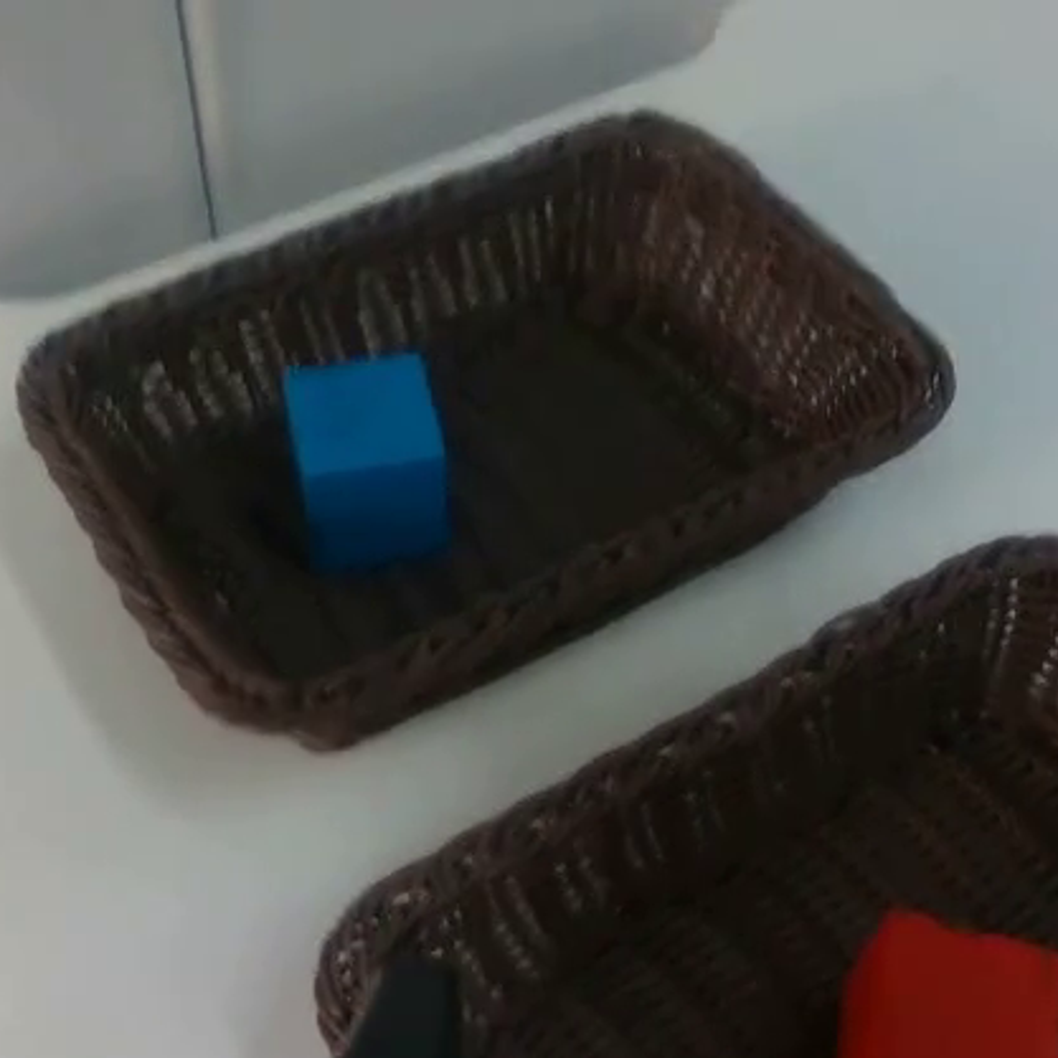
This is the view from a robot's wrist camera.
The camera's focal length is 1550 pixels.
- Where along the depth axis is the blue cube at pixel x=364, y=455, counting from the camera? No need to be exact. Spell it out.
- Five hundred seventeen millimetres.
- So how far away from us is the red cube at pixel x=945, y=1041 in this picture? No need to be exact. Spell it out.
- Four hundred nine millimetres.
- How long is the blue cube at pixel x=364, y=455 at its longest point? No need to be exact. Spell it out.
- Seventy-three millimetres.
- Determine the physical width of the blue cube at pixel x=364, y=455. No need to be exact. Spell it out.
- Fifty millimetres.
